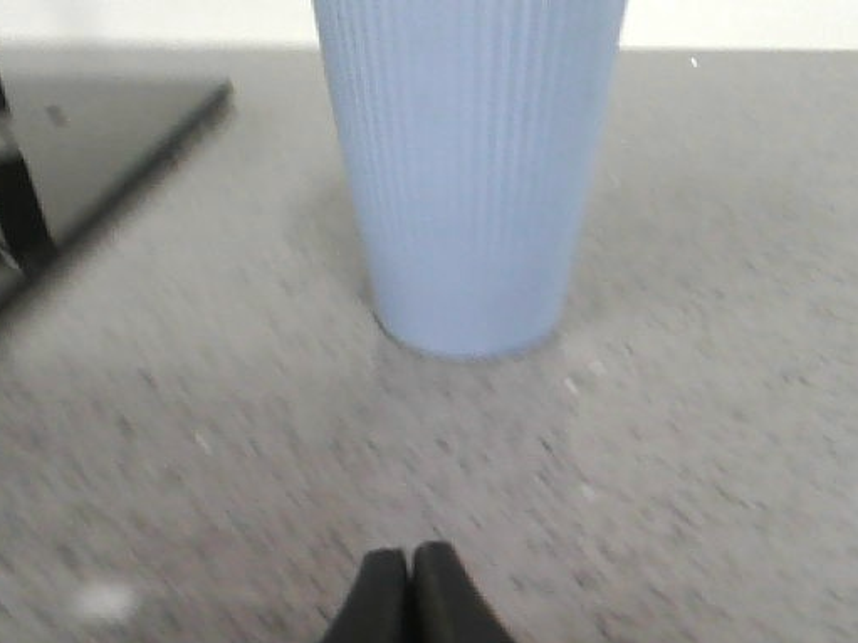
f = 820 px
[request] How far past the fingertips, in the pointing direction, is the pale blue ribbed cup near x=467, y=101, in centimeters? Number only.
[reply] 9.3
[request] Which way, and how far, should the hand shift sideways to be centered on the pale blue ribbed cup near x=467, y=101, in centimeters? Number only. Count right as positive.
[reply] +1.3
